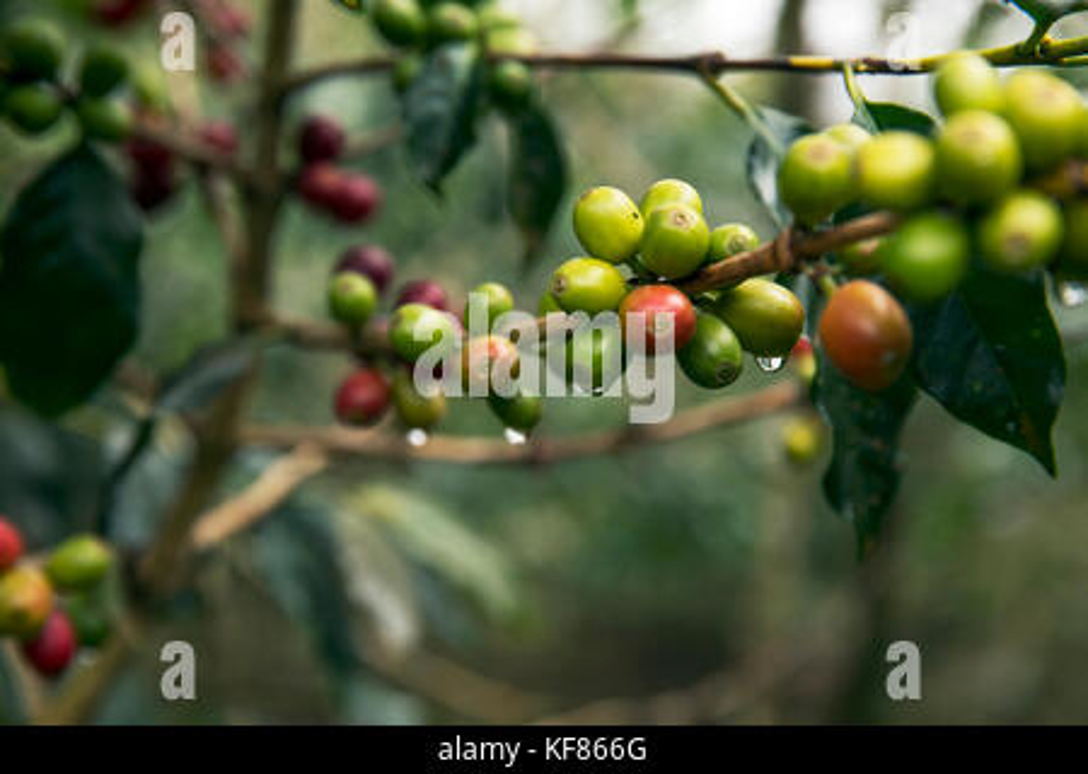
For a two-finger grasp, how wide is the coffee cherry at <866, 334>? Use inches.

Roughly 0.5 inches.

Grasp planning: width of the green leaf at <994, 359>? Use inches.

Roughly 1.0 inches.

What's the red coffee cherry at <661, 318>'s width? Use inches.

Roughly 0.4 inches.

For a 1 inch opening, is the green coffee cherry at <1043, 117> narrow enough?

Yes.

